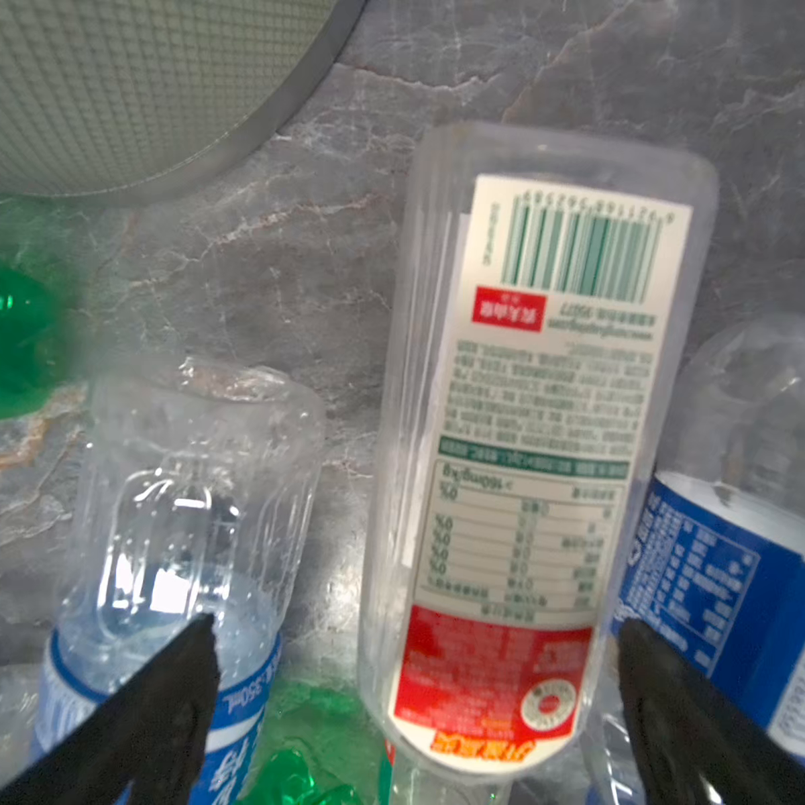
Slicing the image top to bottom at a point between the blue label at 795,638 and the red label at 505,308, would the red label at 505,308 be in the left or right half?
left
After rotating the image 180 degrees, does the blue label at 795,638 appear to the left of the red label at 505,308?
yes
